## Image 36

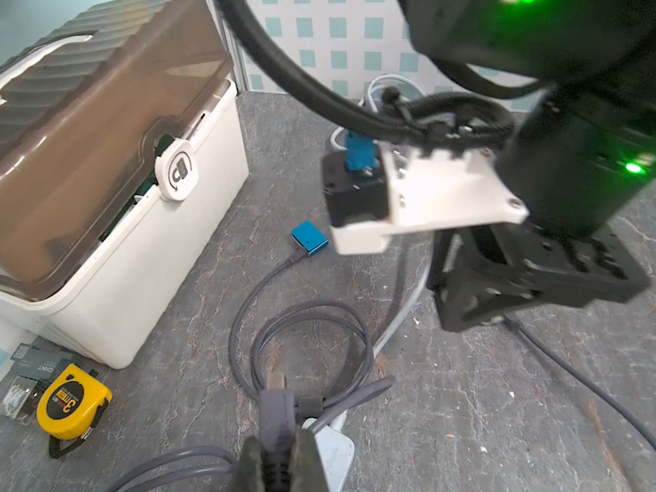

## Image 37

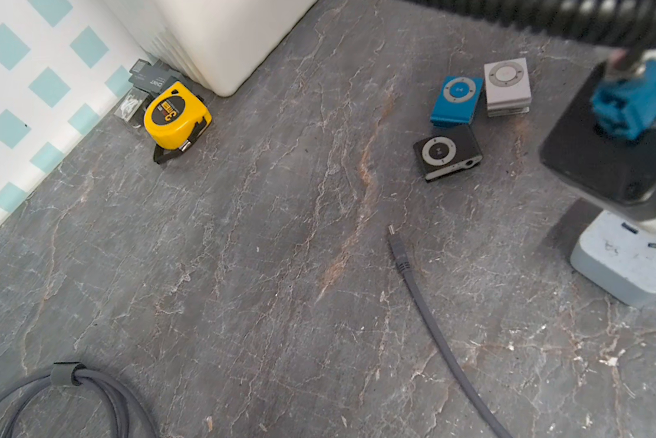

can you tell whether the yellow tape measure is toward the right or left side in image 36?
Left.
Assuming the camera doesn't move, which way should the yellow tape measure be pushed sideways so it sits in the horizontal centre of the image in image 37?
Right.
